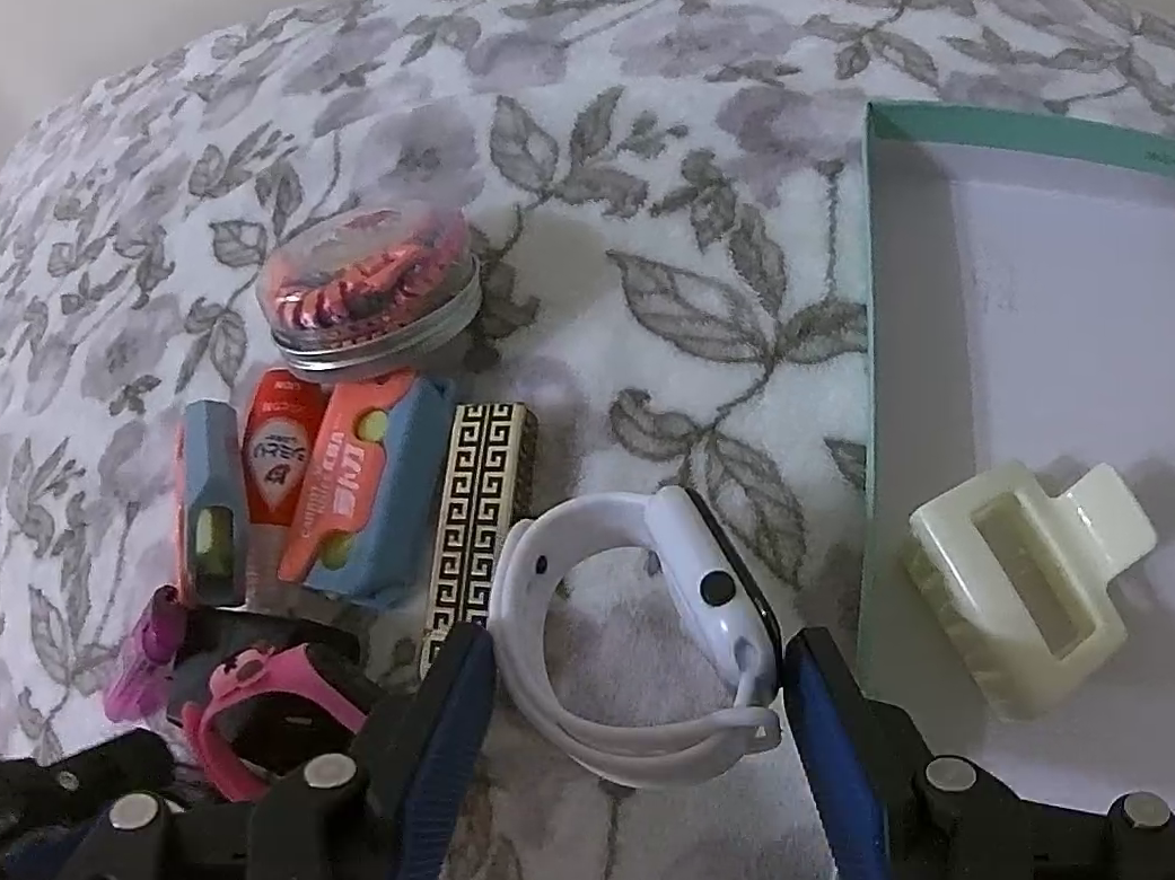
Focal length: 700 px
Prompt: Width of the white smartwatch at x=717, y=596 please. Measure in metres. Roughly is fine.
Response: I'd say 0.05 metres.

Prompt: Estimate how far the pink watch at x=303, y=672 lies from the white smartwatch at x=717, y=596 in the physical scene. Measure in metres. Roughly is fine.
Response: About 0.09 metres, straight-line.

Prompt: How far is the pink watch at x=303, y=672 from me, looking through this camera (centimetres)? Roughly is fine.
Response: Close to 14 centimetres.

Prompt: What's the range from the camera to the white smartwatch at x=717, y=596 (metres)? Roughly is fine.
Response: Roughly 0.11 metres from the viewpoint.

